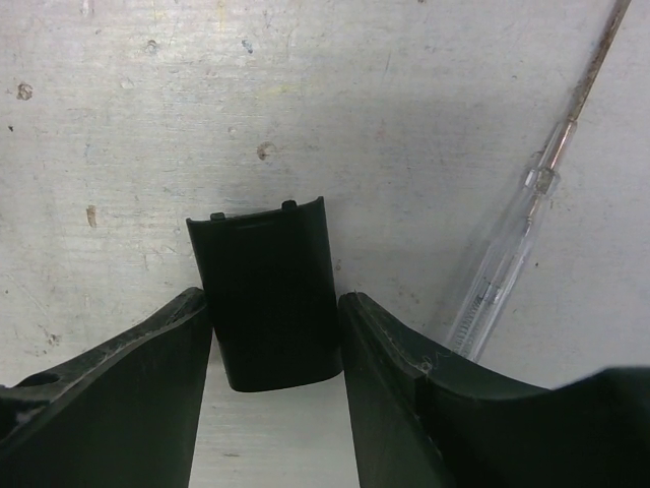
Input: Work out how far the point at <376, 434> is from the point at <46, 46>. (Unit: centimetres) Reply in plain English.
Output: distance from the point at <376, 434> to the point at <46, 46> is roughly 14.2 centimetres
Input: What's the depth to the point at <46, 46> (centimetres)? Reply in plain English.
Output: The camera is separated from the point at <46, 46> by 12.5 centimetres.
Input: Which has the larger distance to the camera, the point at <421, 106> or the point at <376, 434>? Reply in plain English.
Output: Between the point at <421, 106> and the point at <376, 434>, the one lying at greater depth is the point at <421, 106>.
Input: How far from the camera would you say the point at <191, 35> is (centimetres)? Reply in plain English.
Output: Along the camera's viewing axis, the point at <191, 35> is 12.8 centimetres out.
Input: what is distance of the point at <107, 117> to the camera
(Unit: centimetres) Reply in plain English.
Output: The point at <107, 117> appears at a camera distance of 13.3 centimetres.
